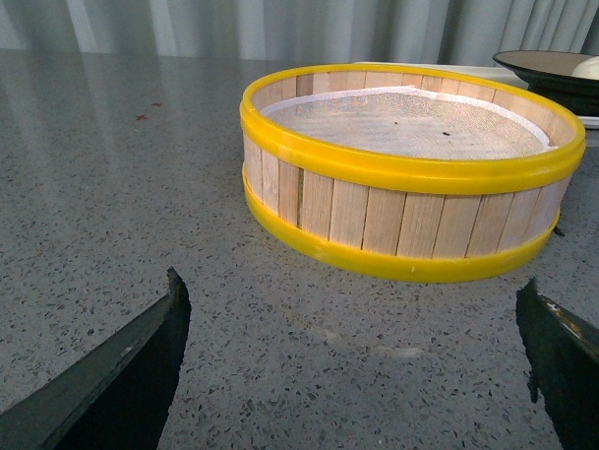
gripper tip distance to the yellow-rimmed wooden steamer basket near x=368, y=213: 0.091 m
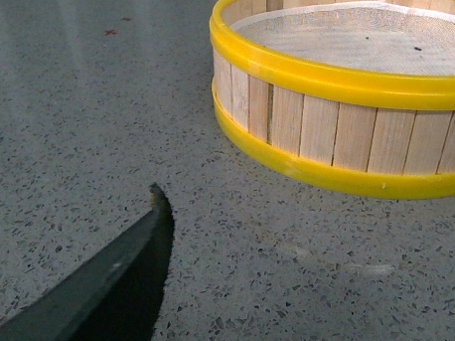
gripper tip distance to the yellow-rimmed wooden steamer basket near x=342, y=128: 0.091 m
